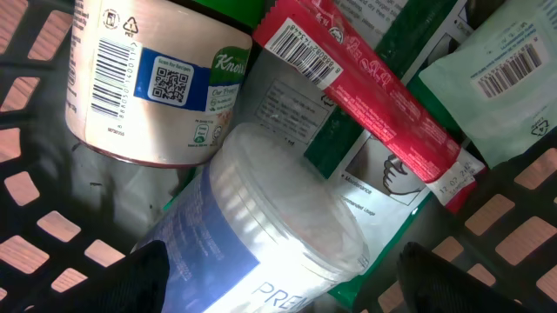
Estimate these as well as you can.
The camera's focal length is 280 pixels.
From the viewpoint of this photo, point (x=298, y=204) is 0.107 m away.
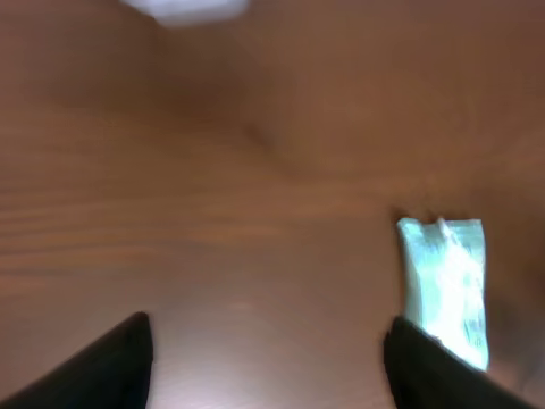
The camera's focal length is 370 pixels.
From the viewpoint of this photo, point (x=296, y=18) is 0.348 m away.
